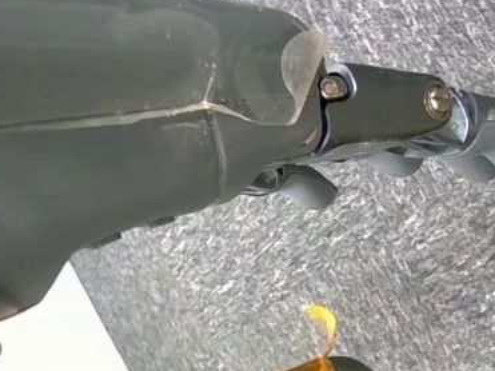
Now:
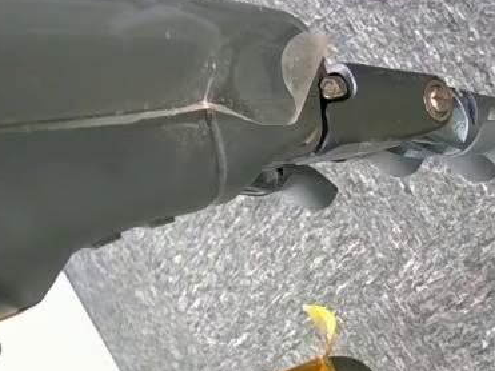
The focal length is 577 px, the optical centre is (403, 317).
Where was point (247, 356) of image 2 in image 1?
[232, 305]
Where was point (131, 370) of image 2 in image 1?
[108, 310]
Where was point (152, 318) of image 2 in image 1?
[133, 258]
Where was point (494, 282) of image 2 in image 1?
out of view
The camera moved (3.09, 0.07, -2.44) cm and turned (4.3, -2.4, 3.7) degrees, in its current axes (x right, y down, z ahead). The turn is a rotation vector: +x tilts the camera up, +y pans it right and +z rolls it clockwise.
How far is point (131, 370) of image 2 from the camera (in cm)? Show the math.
In image 1: (108, 310)
Lens distortion: small
Without the rotation = (108, 310) rotated by (-4.3, 2.4, -3.7) degrees = (139, 371)
Parallax in x = 139 - 131 = 8 px, too small to triangulate
Depth by eye ≈ 157.5 cm
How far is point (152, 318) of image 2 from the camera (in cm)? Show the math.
In image 1: (133, 258)
Lens distortion: small
Without the rotation = (133, 258) rotated by (-4.3, 2.4, -3.7) degrees = (161, 319)
Parallax in x = 161 - 152 = 9 px, too small to triangulate
Depth by eye ≈ 142.4 cm
